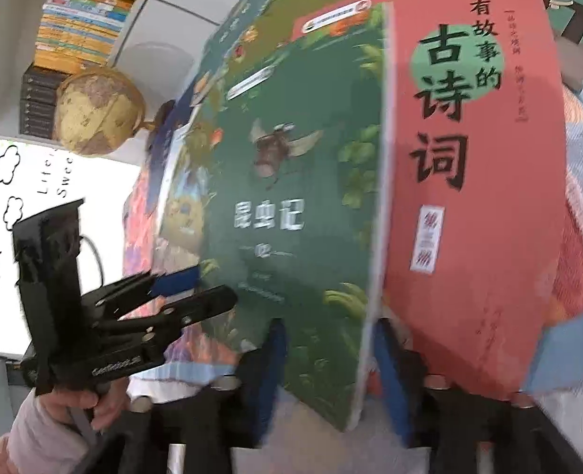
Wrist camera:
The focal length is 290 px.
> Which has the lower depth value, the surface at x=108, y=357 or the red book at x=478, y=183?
red book at x=478, y=183
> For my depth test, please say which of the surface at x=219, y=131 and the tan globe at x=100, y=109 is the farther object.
tan globe at x=100, y=109
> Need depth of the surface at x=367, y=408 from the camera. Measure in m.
0.12
